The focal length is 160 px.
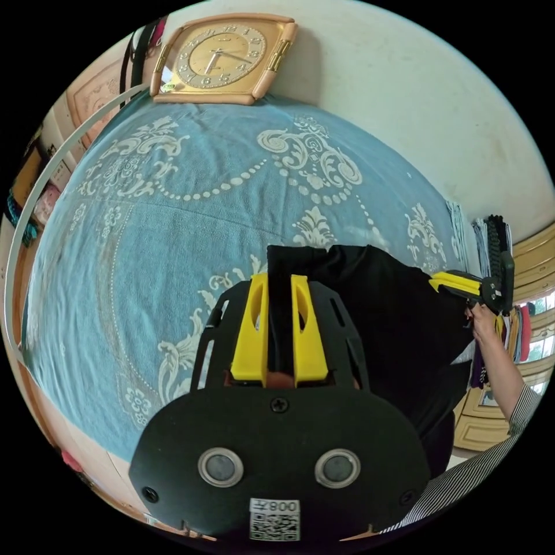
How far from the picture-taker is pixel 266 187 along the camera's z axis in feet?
0.949

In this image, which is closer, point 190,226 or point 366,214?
point 190,226

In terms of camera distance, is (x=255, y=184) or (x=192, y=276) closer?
(x=192, y=276)

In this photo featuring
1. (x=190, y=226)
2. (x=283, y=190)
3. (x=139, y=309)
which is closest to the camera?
(x=139, y=309)

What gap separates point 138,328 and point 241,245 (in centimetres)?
21.2

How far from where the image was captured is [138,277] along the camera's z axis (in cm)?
20.1

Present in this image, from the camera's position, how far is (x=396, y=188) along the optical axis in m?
0.422

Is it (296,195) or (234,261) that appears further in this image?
(296,195)

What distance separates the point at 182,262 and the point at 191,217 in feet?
0.267

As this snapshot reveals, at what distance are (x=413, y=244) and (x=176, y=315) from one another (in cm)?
60.5

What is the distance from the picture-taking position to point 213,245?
24.2 cm

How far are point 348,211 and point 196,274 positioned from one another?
33.7 centimetres

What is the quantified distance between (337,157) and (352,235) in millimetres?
265

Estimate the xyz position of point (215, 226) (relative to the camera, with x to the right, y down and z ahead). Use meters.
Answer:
(-0.105, -0.093, 0.249)

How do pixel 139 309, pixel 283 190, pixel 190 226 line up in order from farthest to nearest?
pixel 283 190, pixel 190 226, pixel 139 309

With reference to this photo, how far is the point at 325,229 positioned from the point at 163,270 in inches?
11.73

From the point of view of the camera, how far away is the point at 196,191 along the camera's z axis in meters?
0.252

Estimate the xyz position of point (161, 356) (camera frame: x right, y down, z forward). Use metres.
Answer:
(-0.175, 0.111, 0.187)

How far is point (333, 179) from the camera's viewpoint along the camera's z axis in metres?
0.343

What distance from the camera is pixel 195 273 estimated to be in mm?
227

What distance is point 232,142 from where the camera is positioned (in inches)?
11.66

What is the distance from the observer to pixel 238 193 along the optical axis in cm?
27.2

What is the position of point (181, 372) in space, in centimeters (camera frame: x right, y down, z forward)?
(-14.4, 13.3, 19.1)
